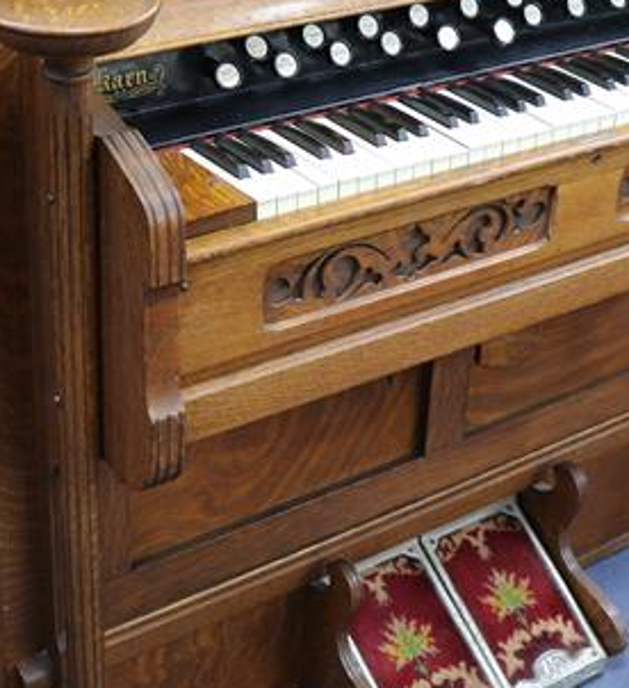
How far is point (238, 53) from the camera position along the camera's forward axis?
1872 mm

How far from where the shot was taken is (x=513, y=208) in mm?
1945

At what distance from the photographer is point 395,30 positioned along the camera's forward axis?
2.01 m

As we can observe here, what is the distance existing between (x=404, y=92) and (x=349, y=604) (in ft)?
2.38

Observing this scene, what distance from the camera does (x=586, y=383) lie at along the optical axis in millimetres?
2573

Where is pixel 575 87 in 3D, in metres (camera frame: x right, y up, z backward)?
(0.33, 0.33, -2.06)

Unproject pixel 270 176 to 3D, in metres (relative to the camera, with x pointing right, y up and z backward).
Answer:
(-0.05, 0.18, -1.77)

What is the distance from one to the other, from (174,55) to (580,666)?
3.92 feet

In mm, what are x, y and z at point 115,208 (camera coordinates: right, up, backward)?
(-199, 135, -1619)

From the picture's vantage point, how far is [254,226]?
1.71 m

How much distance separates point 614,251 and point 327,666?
2.40ft

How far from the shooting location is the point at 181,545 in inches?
84.3

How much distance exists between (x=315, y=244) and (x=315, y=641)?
81cm

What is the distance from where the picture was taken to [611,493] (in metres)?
2.76

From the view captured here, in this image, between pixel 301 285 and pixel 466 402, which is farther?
pixel 466 402

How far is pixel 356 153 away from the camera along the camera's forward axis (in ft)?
6.02

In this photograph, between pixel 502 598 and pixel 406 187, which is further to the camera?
pixel 502 598

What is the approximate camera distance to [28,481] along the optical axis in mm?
1953

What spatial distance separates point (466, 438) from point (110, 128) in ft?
3.20

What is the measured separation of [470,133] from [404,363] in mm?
283
